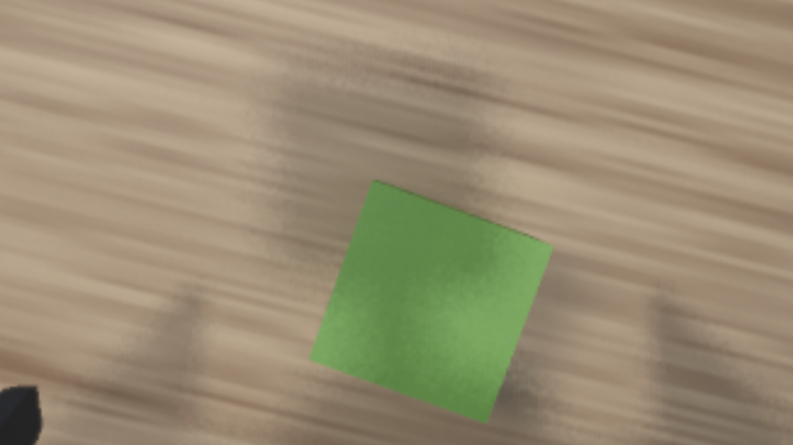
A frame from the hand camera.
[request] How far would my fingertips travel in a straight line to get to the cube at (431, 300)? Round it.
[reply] approximately 3 inches
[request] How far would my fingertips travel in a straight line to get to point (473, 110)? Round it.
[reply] approximately 5 inches
